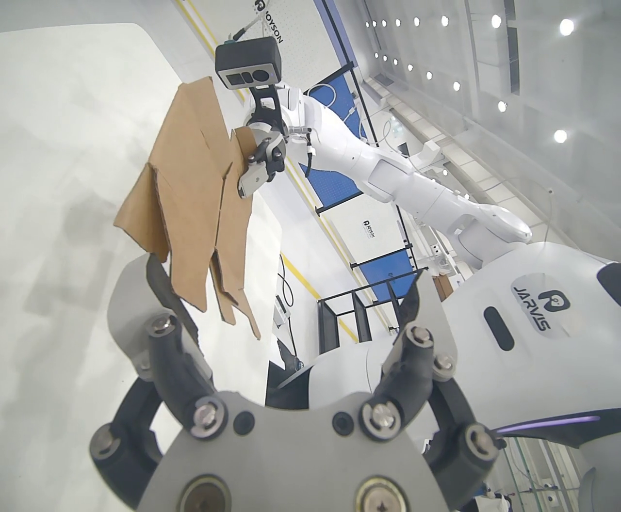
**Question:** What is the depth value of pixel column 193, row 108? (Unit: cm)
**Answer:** 16.2 centimeters

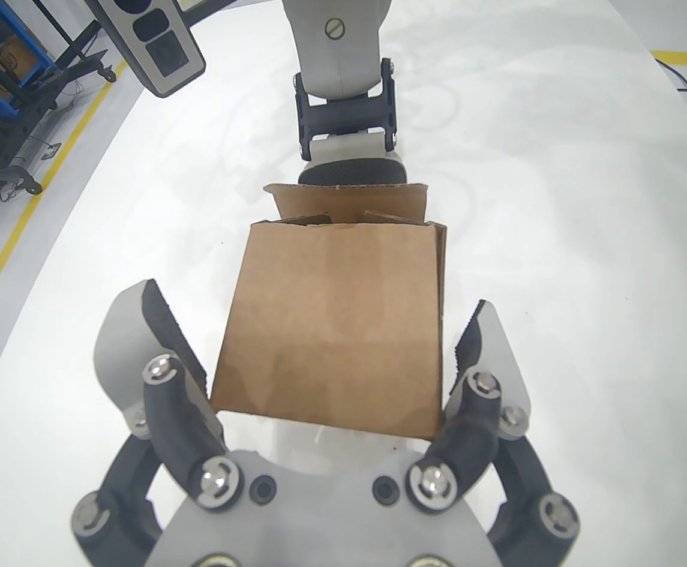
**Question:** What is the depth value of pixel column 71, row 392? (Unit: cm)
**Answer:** 19.0 centimeters

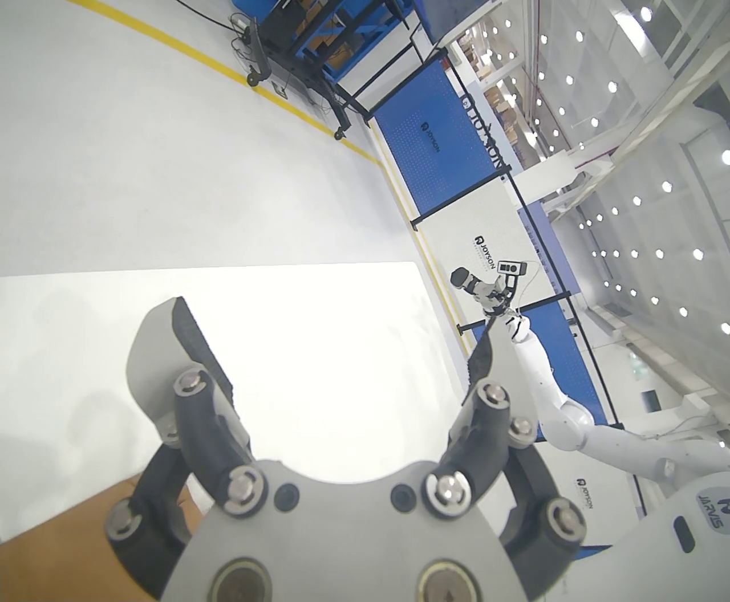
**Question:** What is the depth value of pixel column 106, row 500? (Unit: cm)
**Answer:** 18.0 centimeters

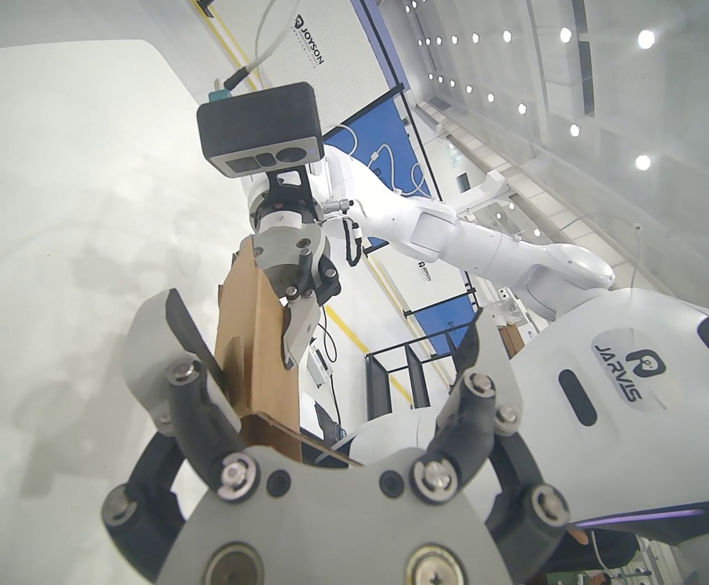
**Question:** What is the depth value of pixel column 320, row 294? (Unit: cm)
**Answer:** 19.5 centimeters

